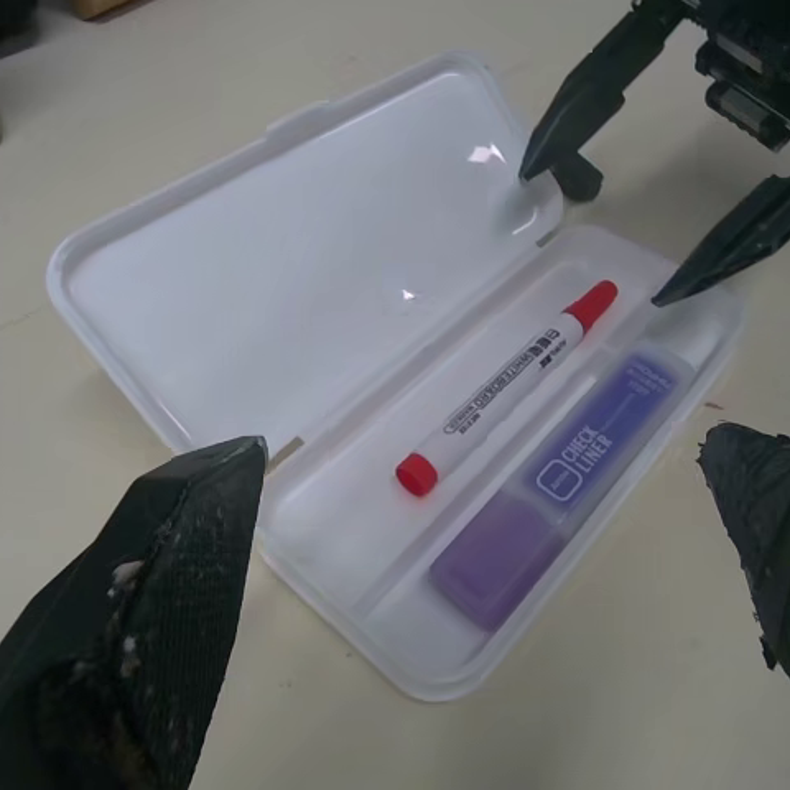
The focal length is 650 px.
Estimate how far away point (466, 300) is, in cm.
26.5
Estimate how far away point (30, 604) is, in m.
0.06
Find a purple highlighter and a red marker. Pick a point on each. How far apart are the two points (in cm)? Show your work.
Purple highlighter: at (524, 527), depth ≈ 19.6 cm
Red marker: at (443, 451), depth ≈ 22.4 cm
Gap in the image plane ≈ 3.2 cm
Depth gap = 22.4 - 19.6 = 2.8 cm
Distance = √(gap in the image plane² + depth gap²) = √(3.2² + 2.8²) = 4.3 cm
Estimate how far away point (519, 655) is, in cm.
18.9
